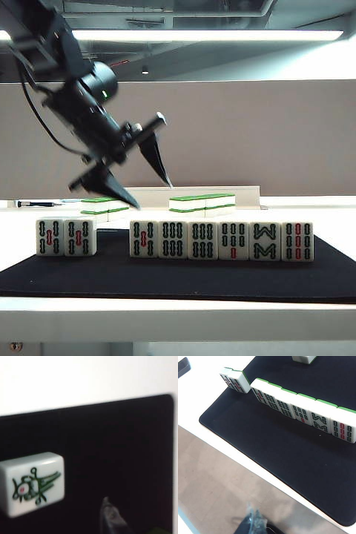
the mahjong tile near 31,484 lateral offset from jaws:
Left by 0.011 m
the mahjong tile near 31,484 distance along gripper axis:
0.041 m
